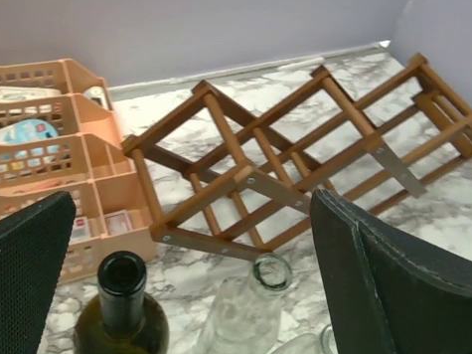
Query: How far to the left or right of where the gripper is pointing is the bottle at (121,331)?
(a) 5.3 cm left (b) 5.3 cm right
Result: a
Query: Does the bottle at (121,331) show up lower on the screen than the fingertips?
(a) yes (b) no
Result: a
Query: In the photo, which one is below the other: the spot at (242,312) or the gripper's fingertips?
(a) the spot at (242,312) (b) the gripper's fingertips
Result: a
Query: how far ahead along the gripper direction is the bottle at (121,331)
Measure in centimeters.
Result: 0.8 cm
